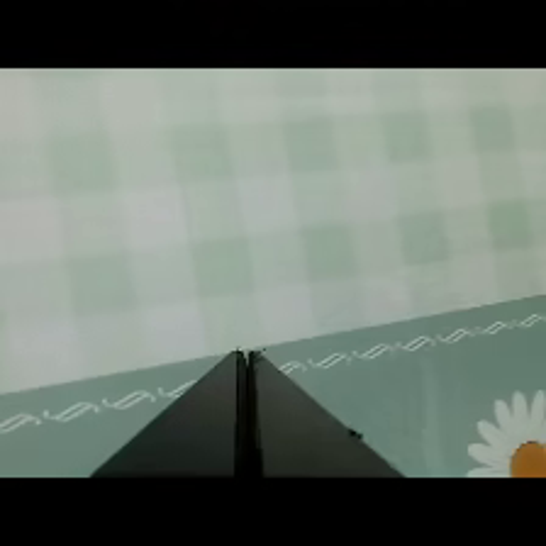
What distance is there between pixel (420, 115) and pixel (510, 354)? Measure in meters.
0.201

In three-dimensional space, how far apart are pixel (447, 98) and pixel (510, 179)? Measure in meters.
0.084

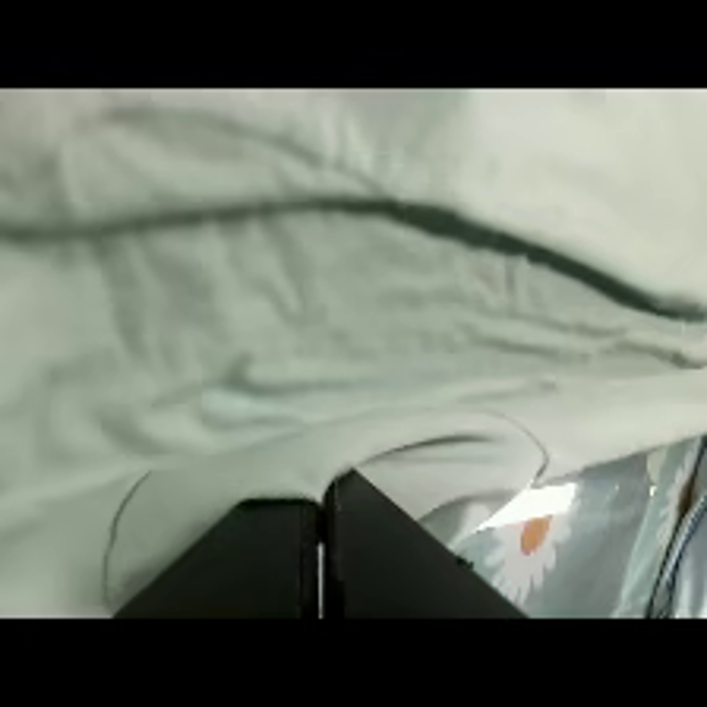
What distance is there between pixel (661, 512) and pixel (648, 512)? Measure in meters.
0.035

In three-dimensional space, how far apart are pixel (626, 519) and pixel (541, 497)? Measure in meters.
0.171

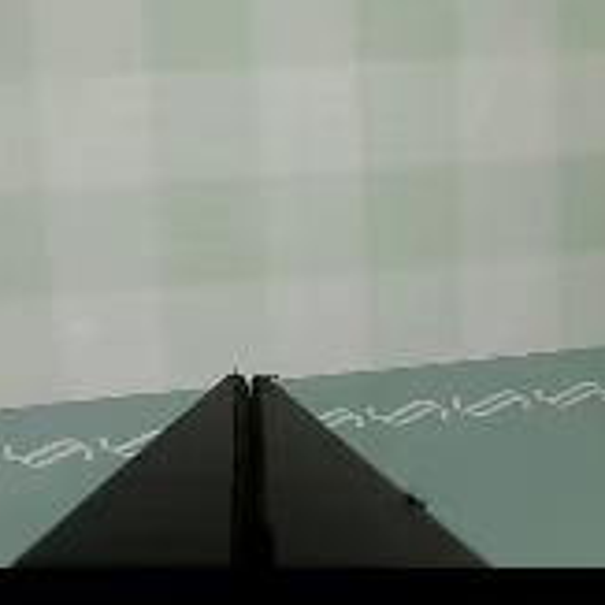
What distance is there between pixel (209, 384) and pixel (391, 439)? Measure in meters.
0.078

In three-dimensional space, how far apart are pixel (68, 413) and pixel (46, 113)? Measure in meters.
0.111

